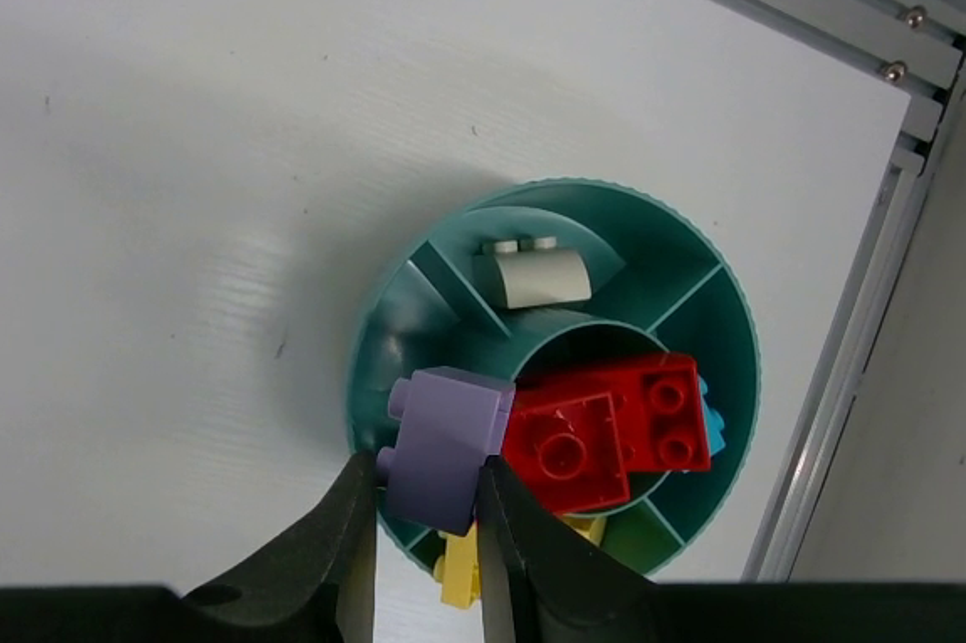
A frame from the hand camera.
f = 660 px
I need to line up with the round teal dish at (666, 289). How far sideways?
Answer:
right 9 cm
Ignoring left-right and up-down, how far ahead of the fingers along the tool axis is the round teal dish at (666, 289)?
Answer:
around 10 cm
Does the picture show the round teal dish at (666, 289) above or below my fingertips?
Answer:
above
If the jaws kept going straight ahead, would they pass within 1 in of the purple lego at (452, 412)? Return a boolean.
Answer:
true
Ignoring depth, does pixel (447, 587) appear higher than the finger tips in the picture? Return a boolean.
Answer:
false
